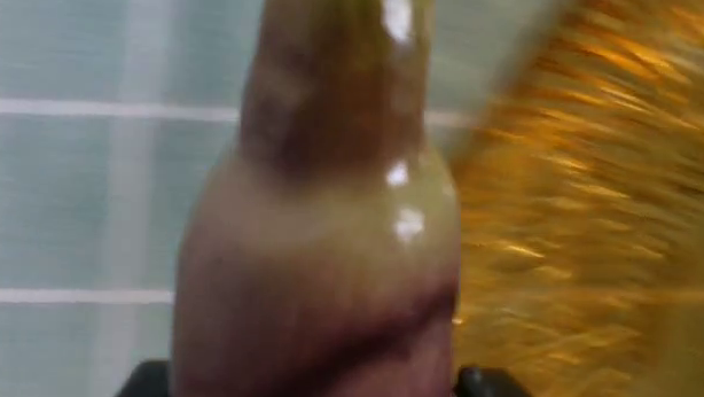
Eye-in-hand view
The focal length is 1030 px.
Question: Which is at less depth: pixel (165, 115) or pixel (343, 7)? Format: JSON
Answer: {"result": "pixel (343, 7)"}

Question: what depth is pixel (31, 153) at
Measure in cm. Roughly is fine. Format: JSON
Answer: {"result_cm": 21}

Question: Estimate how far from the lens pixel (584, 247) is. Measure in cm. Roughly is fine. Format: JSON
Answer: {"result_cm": 22}

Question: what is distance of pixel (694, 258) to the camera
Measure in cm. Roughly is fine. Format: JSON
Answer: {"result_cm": 23}

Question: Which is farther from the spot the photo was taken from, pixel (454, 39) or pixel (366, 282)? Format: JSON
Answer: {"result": "pixel (454, 39)"}

